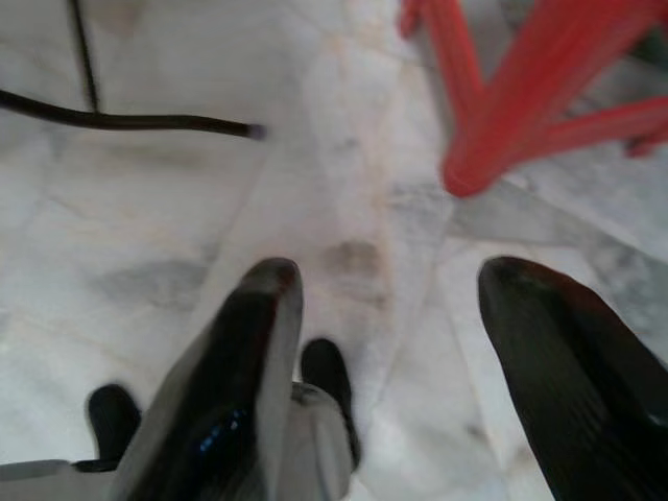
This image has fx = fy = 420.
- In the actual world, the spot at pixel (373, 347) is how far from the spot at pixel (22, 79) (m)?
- 0.857 m.
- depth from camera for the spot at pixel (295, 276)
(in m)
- 0.096 m.
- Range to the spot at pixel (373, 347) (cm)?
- 64.8 cm.
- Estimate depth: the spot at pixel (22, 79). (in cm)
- 83.1 cm.
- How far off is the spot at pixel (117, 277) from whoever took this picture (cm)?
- 68.1 cm.
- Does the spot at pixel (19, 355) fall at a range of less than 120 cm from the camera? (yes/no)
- Yes.
